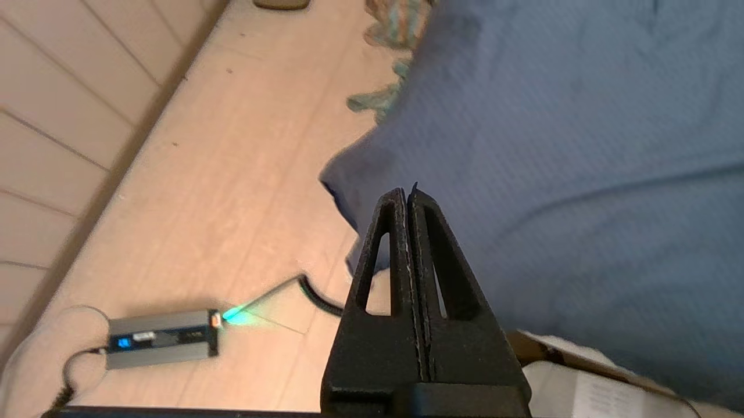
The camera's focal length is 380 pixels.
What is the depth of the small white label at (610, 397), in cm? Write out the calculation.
Actual size: about 10.4 cm
Opposite edges: (575, 394), (643, 400)
Size in pixels = sqrt((643 - 575)^2 + (400 - 394)^2) = 68 px
Depth = focal length * actual size / size in pixels = 380 * 10.4 / 68 = 58.1 cm
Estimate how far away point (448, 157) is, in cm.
32.3
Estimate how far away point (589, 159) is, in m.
0.31
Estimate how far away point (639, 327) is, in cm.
35.4
